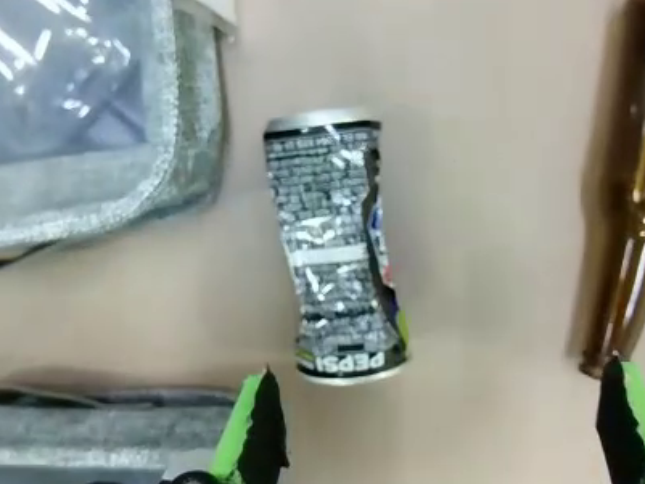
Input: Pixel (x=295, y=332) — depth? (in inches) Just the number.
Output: 10.7
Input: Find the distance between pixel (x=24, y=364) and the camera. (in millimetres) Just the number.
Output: 269
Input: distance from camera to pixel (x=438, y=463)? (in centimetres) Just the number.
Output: 28.2
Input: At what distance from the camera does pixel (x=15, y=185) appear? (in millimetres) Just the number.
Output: 246
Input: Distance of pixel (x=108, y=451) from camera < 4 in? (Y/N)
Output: N.
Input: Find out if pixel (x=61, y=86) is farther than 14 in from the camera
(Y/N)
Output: N.
